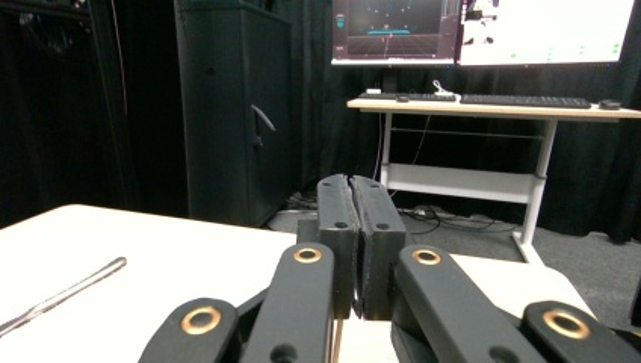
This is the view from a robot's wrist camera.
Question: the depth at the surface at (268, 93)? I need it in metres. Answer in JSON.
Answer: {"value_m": 1.68}

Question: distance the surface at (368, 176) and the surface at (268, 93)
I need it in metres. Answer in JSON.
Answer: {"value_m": 0.78}

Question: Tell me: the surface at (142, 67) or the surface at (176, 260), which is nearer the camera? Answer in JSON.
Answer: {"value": "surface at (176, 260)"}

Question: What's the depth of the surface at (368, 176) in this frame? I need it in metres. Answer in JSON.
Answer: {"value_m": 2.02}

